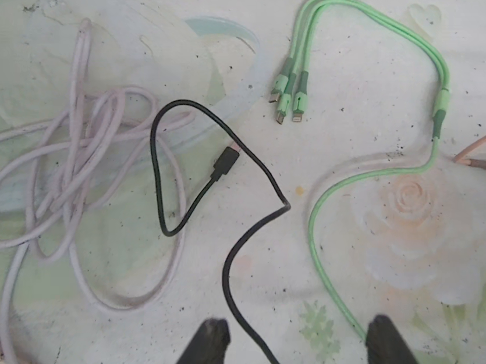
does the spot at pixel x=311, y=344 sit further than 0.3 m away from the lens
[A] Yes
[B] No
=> [B] No
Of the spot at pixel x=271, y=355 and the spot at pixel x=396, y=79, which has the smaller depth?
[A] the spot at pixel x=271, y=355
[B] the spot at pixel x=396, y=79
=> [A] the spot at pixel x=271, y=355
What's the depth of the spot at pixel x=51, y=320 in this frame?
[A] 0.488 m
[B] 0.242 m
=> [B] 0.242 m
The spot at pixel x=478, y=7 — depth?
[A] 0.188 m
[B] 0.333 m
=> [B] 0.333 m
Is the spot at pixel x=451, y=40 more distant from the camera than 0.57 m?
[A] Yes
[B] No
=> [B] No
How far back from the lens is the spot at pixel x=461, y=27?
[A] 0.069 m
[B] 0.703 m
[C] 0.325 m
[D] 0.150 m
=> [C] 0.325 m
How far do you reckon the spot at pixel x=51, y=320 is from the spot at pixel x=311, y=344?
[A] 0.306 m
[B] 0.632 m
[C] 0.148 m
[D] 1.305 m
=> [C] 0.148 m
